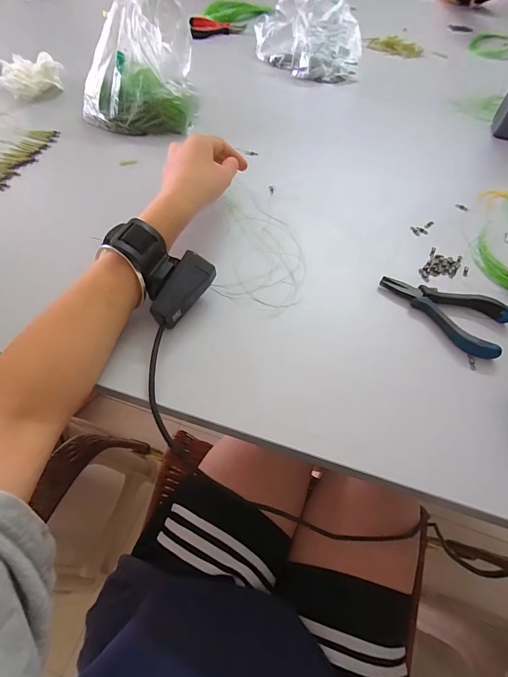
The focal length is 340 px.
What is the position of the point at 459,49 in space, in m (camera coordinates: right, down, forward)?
(0.404, -0.570, 0.668)

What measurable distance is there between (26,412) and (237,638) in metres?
0.317

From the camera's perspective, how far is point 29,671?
0.664ft

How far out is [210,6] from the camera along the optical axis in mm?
769

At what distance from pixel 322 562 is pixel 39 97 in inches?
32.60

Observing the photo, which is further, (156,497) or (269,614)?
(156,497)

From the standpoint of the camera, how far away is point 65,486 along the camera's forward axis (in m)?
0.368

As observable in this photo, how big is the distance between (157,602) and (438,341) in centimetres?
38.8

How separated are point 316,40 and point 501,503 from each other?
0.693 metres

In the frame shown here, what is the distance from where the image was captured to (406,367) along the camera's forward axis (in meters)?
0.331

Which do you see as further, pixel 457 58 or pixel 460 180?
pixel 457 58

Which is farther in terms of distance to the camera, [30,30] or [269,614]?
[30,30]

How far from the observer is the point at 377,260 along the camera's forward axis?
36.9 cm

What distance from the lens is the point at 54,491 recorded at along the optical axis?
0.356m

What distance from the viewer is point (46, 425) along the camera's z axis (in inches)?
9.87

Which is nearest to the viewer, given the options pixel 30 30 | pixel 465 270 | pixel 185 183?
pixel 185 183

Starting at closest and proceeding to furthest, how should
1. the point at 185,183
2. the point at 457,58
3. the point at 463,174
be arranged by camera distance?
the point at 185,183
the point at 463,174
the point at 457,58

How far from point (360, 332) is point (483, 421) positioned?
130 mm

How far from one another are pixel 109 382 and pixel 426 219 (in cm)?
39.2

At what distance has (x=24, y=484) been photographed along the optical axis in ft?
0.775

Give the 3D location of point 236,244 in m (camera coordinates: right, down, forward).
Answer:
(-0.019, -0.105, 0.379)

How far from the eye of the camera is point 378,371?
33.7cm

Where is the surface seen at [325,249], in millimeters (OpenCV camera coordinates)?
(79, -99, 377)
